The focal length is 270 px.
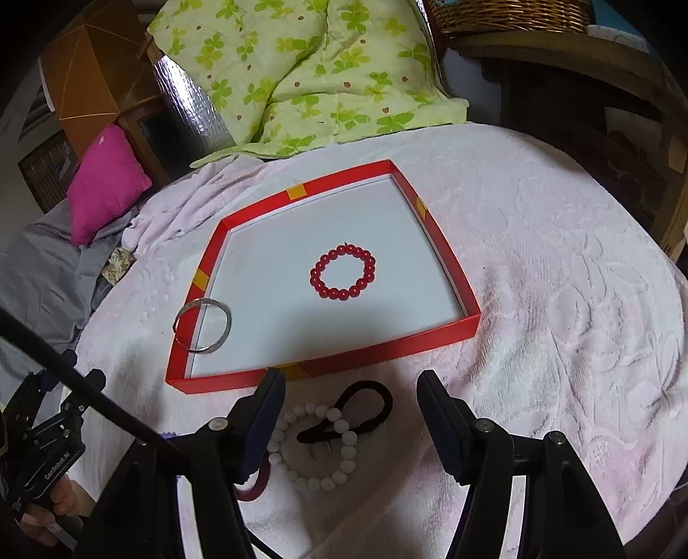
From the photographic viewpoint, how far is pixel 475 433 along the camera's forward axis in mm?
70

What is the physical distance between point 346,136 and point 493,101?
2.229 ft

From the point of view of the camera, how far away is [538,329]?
165mm

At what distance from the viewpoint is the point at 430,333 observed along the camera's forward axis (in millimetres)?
167

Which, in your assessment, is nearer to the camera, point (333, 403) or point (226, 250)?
point (333, 403)

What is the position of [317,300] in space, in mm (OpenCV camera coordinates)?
(-27, -2, 236)

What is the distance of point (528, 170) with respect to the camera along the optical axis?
0.966 ft

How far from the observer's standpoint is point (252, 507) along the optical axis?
14.0 cm

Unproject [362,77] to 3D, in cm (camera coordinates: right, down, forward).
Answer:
(4.0, -64.5, 54.8)

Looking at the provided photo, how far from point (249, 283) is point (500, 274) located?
0.841ft

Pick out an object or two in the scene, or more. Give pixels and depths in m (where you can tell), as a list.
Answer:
- tray (327, 359): 0.174 m
- bangle (202, 326)

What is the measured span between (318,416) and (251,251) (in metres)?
0.231

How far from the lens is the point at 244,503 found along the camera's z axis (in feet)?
0.468

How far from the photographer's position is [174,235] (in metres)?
0.535

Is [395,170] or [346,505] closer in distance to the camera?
[346,505]

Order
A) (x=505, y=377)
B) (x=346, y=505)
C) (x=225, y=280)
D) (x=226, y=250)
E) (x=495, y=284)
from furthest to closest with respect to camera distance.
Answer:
(x=226, y=250), (x=225, y=280), (x=495, y=284), (x=505, y=377), (x=346, y=505)

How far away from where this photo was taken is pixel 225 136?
801 millimetres

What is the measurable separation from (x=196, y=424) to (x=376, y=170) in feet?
1.224
